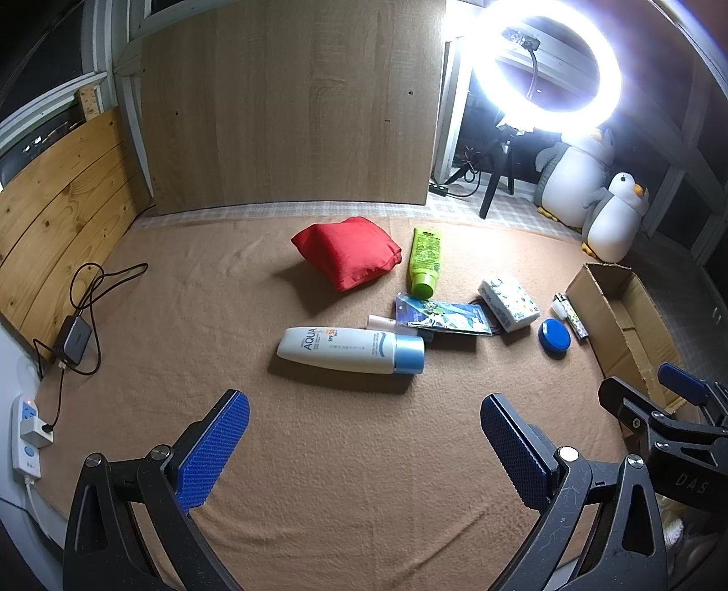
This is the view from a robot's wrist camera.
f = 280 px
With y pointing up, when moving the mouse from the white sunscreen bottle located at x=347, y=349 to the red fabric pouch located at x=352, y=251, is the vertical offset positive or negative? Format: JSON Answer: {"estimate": "positive"}
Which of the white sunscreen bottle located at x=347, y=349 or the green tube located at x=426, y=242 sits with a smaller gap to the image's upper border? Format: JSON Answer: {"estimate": "the green tube"}
